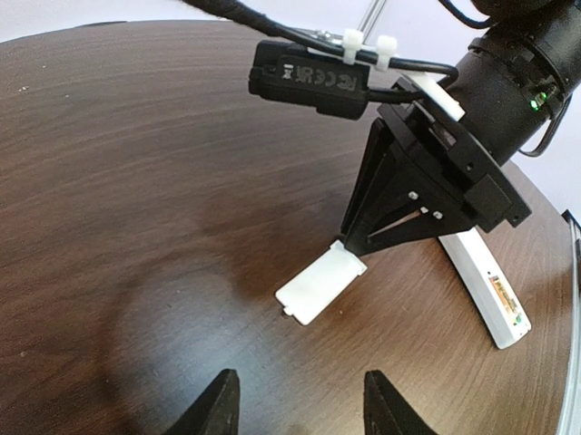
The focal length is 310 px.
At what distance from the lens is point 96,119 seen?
0.637 ft

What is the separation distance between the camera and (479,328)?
19.9 centimetres

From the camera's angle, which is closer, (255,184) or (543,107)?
(543,107)

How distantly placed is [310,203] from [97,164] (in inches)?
5.91

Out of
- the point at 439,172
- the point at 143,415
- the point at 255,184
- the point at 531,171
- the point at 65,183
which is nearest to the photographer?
the point at 143,415

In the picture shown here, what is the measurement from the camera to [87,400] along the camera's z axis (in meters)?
0.09

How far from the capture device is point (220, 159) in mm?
212

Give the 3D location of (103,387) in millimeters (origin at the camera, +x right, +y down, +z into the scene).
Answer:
(-83, 68, 100)

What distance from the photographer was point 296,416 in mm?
123

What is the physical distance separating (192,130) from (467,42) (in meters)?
0.69

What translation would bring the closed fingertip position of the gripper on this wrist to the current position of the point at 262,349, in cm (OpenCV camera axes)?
(-1.8, 0.6, 4.6)

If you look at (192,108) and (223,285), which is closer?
(223,285)

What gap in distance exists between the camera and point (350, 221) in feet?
0.64

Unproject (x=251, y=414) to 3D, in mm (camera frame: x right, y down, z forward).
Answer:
(-21, 83, 117)

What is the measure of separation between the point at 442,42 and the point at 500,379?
74.2 centimetres

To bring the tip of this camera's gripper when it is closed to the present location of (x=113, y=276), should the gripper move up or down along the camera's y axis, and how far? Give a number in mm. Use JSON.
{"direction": "up", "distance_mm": 28}

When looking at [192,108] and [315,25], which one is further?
[315,25]

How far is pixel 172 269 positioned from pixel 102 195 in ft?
0.22

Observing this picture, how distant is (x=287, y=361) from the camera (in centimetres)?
14.0

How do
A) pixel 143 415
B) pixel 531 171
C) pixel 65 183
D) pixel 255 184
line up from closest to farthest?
1. pixel 143 415
2. pixel 65 183
3. pixel 255 184
4. pixel 531 171

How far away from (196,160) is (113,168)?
0.06 m

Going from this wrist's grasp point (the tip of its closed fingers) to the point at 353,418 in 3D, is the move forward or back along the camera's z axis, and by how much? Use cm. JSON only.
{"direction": "forward", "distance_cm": 3.7}

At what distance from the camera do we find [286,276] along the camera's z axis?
0.17 metres

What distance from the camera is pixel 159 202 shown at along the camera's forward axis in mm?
170

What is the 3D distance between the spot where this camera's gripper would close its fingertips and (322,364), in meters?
0.06

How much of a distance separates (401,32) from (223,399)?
868 millimetres

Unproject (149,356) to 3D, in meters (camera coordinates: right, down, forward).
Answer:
(-0.066, 0.058, 0.117)
